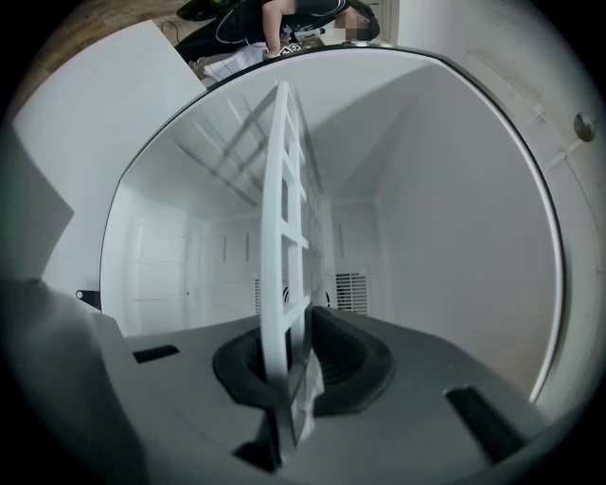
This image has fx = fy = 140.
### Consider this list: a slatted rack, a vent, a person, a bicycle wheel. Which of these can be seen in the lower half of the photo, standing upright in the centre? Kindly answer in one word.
Rack

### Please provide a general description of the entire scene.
A fisheye view looks into a pale, box-like compartment with smooth walls and slotted vents at the far end. A white slatted rack stands upright in the middle, rising from the dark grey gripper in the foreground. Part of a person is visible beyond the compartment at the top of the photo.

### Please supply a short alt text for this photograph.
A wrist-camera view of a white slatted panel held upright by a grey gripper in front of an open white compartment.

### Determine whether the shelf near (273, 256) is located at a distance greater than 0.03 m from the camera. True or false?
true

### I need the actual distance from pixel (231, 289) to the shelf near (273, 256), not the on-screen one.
Approximately 0.227 m.

